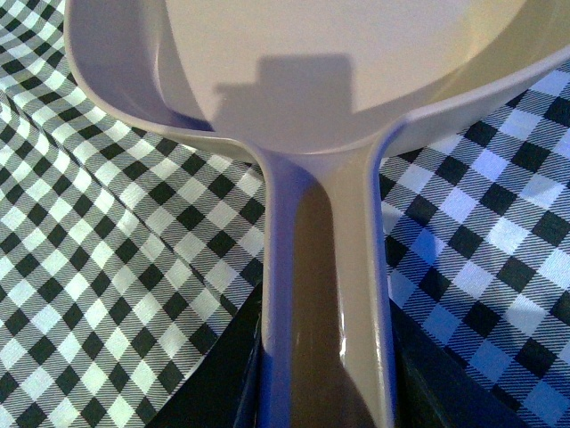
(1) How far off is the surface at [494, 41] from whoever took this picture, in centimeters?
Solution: Roughly 14.3 cm.
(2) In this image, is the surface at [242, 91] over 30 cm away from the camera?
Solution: no
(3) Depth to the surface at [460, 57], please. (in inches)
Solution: Roughly 5.9 in.
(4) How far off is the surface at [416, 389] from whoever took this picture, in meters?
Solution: Depth: 0.070 m.
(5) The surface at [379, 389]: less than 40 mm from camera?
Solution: no
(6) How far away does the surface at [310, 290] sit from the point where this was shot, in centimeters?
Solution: 9.0 cm from the camera.
